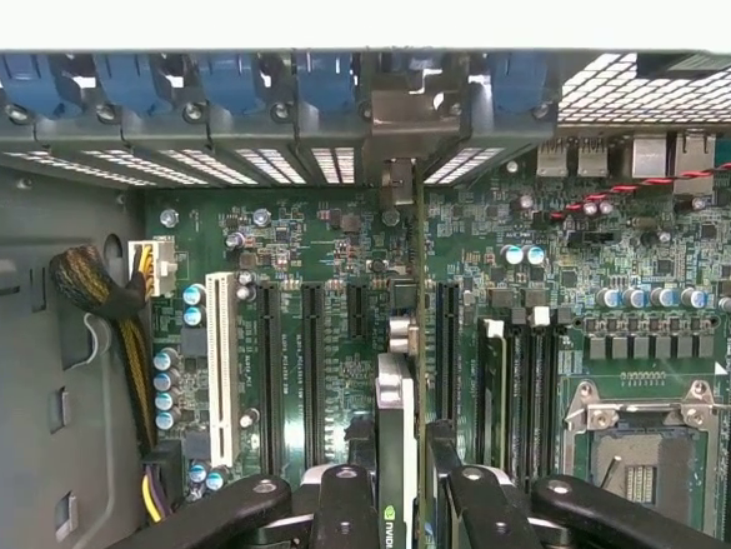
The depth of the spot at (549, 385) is 23cm.
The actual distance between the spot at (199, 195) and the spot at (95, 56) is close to 13cm.
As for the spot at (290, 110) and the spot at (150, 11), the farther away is the spot at (290, 110).
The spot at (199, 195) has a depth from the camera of 22cm.
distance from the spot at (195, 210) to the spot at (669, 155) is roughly 21cm
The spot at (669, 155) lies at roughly 20cm from the camera.
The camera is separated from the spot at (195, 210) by 23cm.
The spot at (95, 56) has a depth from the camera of 10cm.
